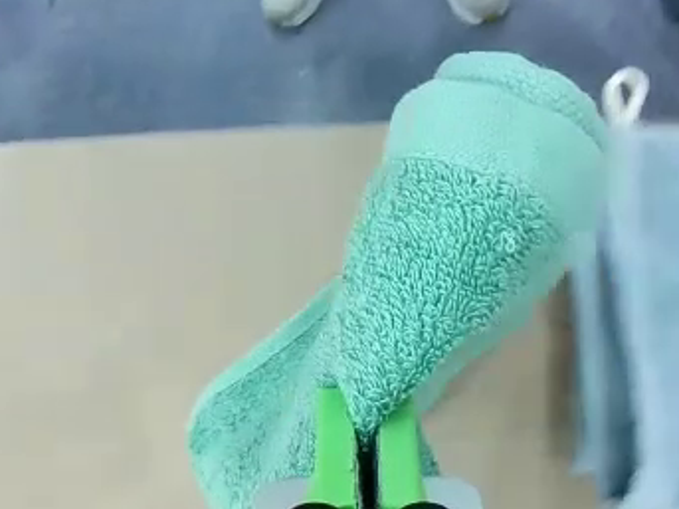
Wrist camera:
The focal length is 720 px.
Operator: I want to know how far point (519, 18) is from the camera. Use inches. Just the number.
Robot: 51.0
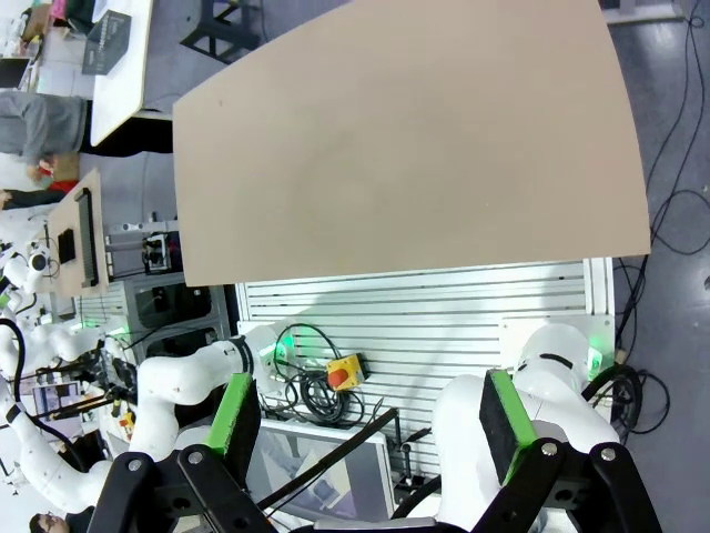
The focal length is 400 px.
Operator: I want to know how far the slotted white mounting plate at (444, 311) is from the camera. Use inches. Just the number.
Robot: 34.2
